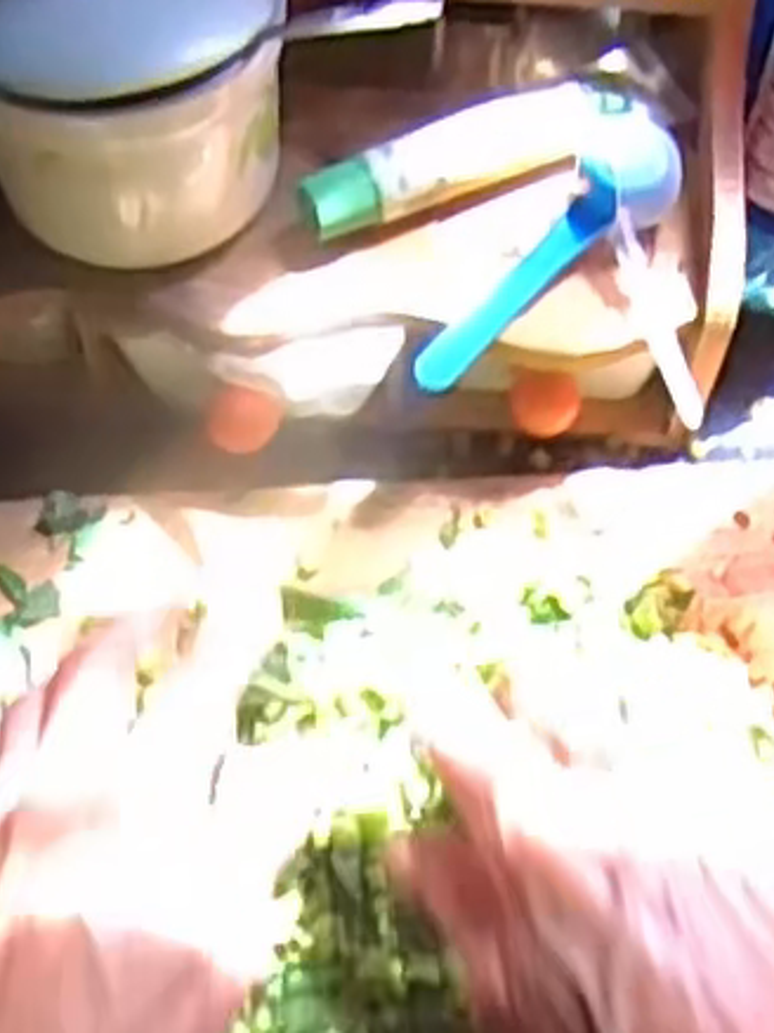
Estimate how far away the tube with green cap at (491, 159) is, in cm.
47.5
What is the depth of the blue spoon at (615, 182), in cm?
46.7
